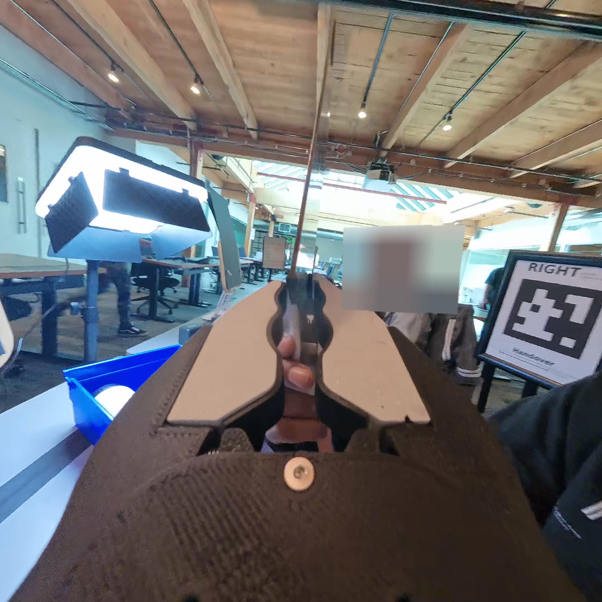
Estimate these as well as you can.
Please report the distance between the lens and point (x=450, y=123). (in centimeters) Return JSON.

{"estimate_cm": 390.8}

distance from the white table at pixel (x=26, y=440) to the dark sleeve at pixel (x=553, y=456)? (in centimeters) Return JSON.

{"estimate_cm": 74.5}

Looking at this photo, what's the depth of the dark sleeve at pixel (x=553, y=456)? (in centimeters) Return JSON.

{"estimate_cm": 29.4}

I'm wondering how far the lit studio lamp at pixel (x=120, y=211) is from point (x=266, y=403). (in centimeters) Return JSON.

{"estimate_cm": 43.3}

